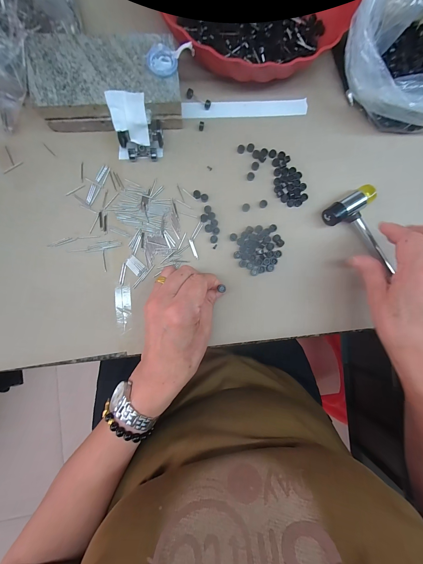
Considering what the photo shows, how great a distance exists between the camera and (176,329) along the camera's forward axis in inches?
8.05

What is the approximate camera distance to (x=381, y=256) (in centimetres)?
27.6

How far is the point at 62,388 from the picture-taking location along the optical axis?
0.98m

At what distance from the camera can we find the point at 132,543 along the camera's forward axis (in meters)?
0.16

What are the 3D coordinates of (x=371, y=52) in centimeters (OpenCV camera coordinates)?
(16.2, -23.2, 23.5)

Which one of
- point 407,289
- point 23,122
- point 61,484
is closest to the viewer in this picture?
point 407,289

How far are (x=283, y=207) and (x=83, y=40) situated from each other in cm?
27.6

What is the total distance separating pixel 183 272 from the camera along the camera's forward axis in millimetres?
232

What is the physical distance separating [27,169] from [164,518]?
0.36 m

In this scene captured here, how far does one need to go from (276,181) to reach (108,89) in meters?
0.21

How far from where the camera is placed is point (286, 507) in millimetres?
167

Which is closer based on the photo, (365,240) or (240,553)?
(240,553)

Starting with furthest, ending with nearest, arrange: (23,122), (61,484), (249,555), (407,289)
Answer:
(23,122)
(61,484)
(407,289)
(249,555)

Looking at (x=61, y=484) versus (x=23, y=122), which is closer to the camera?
(x=61, y=484)

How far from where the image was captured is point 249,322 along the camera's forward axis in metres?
0.28

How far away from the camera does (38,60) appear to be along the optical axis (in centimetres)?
23.4

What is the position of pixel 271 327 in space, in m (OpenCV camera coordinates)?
(0.073, 0.055, 0.282)

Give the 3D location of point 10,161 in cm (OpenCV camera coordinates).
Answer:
(-22.6, -13.5, 26.2)

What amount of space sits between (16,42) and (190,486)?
44.6 centimetres

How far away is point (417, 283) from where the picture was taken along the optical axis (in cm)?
20.5

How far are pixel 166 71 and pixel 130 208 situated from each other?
0.14 meters

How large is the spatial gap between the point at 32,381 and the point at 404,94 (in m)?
1.46
